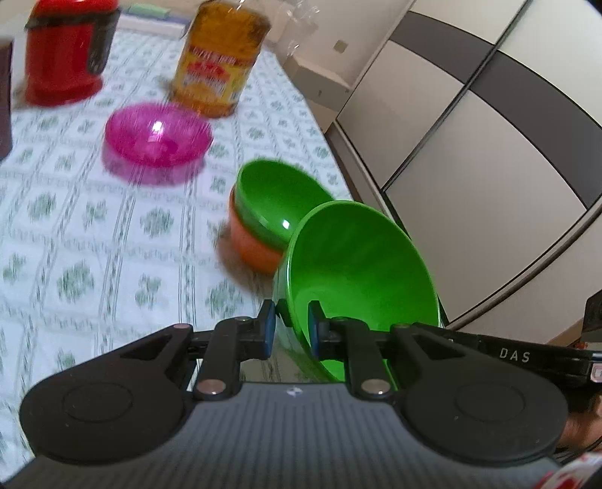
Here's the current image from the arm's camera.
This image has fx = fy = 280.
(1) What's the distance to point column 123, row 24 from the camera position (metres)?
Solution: 0.737 m.
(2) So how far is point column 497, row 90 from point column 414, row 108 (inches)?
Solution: 21.4 in.
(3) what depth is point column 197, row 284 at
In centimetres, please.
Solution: 30.5 cm.
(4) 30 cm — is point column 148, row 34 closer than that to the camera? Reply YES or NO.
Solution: NO.
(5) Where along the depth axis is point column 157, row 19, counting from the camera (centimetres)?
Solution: 83.8 cm.
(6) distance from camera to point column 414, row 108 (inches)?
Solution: 55.1 in.
